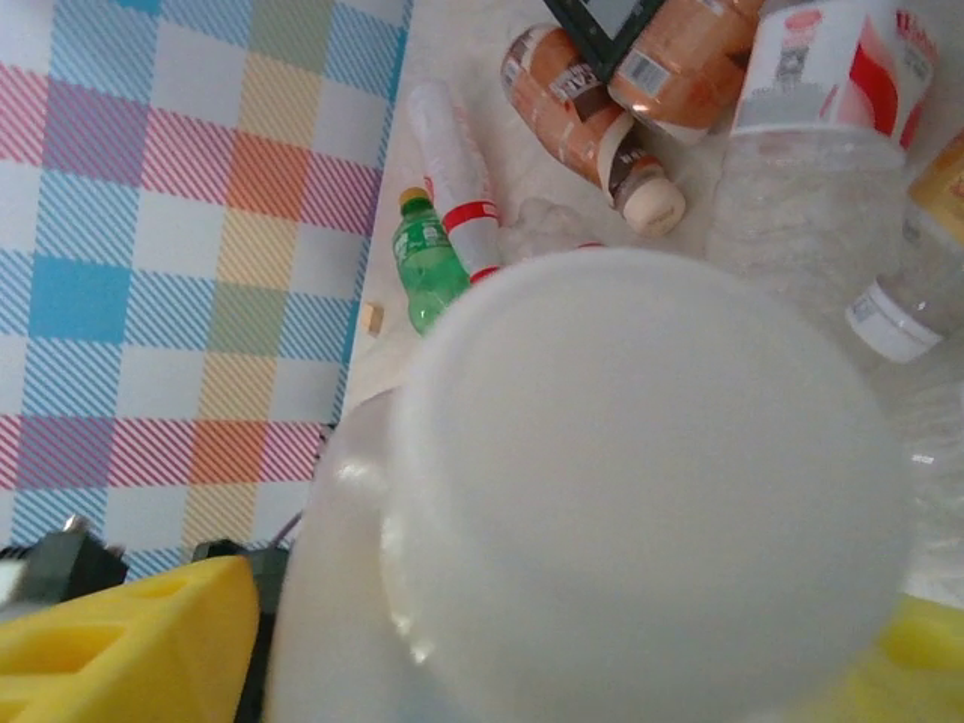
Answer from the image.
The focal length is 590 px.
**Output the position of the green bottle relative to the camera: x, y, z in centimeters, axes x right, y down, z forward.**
(-3.4, -7.0, 48.7)

